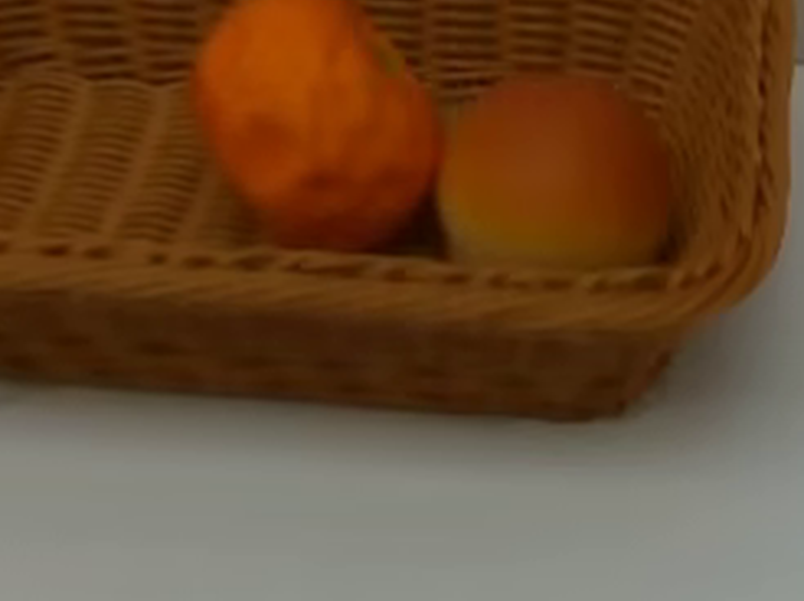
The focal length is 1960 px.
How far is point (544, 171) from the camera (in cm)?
49.2
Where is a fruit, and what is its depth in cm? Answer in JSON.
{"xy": [318, 119], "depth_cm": 50.0}
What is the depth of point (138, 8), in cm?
58.8
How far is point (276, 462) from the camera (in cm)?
49.4
